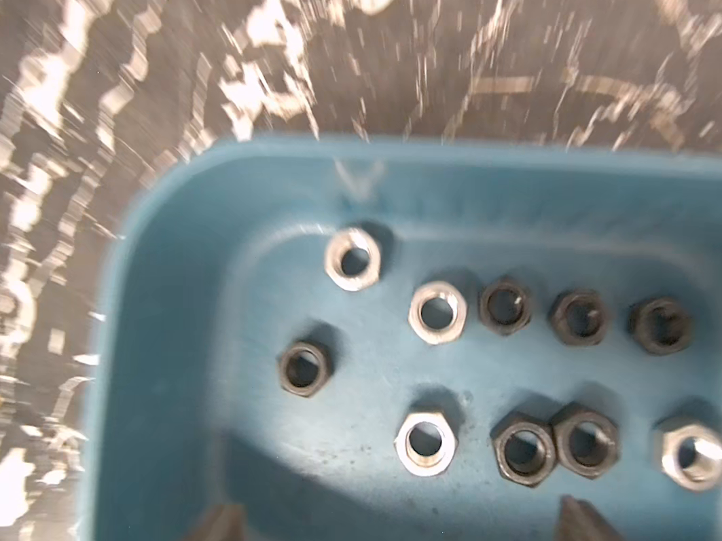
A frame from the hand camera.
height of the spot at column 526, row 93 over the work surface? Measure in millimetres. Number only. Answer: 0
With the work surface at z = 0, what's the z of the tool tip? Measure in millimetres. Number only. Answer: 105
